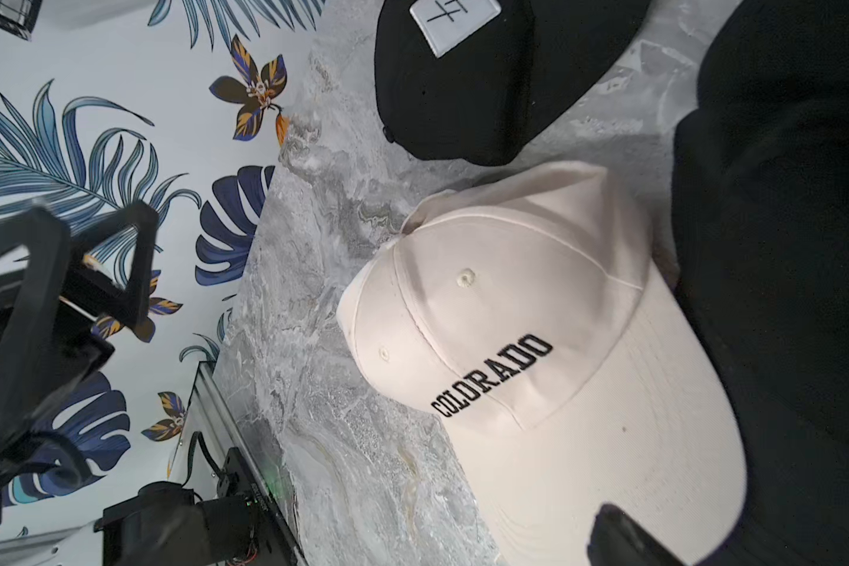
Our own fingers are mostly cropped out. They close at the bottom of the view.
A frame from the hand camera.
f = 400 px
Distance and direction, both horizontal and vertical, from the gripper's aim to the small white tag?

Right 38 mm and up 137 mm

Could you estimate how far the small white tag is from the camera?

270 mm

